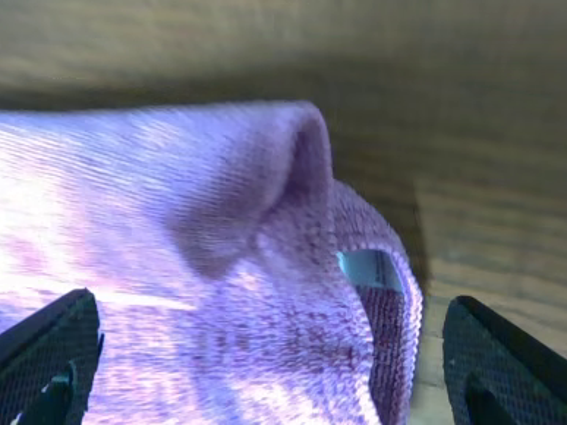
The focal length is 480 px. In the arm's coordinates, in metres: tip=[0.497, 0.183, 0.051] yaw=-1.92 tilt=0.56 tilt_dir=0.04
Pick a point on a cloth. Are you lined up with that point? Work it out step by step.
Cloth: pixel (173, 207)
Spot straight below the gripper: (298, 298)
Offset right in the image ≈ -0.037 m
Offset up in the image ≈ 0.024 m
Image right, in the arm's axes = (cos(yaw), sin(yaw)) = (cos(-1.92), sin(-1.92)) = (-0.342, -0.940)
Image up, in the arm's axes = (-sin(yaw), cos(yaw)) = (0.940, -0.342)
Move = offset right × image right + offset up × image up = -0.037 × (-0.342, -0.940) + 0.024 × (0.940, -0.342) = (0.035, 0.027) m
Goal = tip + move = (0.497, 0.183) + (0.035, 0.027) = (0.532, 0.210) m
Length of the move = √(0.035² + 0.027²) = 0.044 m
Lined up (within 0.02 m)? 0.044 ≥ 0.02, so no
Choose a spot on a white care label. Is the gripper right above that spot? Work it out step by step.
White care label: pixel (368, 268)
Spot straight below the gripper: (298, 298)
Offset right in the image ≈ 0.019 m
Offset up in the image ≈ 0.007 m
Image right, in the arm's axes = (cos(yaw), sin(yaw)) = (cos(-1.92), sin(-1.92)) = (-0.342, -0.940)
Image up, in the arm's axes = (-sin(yaw), cos(yaw)) = (0.940, -0.342)
Move = offset right × image right + offset up × image up = 0.019 × (-0.342, -0.940) + 0.007 × (0.940, -0.342) = (0.000, -0.020) m
Goal = tip + move = (0.497, 0.183) + (0.000, -0.020) = (0.497, 0.163) m
Length of the move = √(0.000² + (-0.020)²) = 0.02000 m
Lined up (within 0.02 m)? 0.02000 ≥ 0.02, so no
